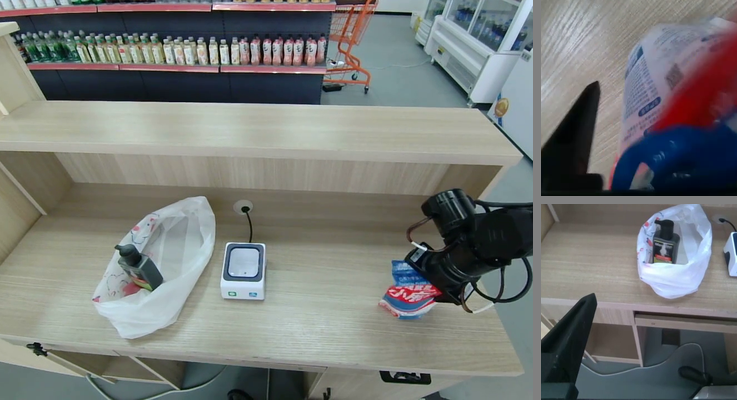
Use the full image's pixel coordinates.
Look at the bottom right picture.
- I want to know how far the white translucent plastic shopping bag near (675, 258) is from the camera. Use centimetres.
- 48.4 cm
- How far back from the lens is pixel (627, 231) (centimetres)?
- 62.7 cm
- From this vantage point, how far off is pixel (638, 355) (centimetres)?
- 97.5 cm
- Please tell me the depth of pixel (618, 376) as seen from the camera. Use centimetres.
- 103.5 cm
